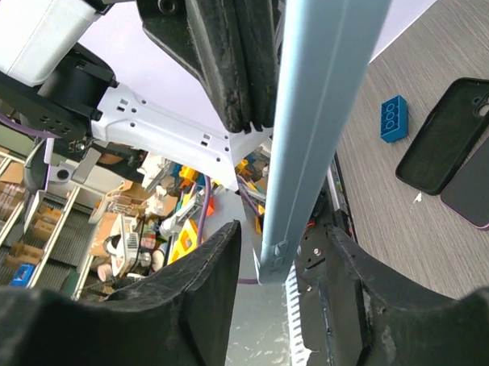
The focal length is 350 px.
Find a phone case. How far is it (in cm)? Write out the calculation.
Pixel: (461, 116)
Edge pixels: (412, 186), (486, 79)
Apparent size = sqrt((486 - 412)**2 + (186 - 79)**2) = 130 px
Actual size ~ 15.4 cm
Depth = focal length * actual size / apparent size = 350 * 15.4 / 130 = 41.5 cm
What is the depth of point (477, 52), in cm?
45.3
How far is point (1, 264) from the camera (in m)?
3.242
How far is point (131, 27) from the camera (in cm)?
61.6
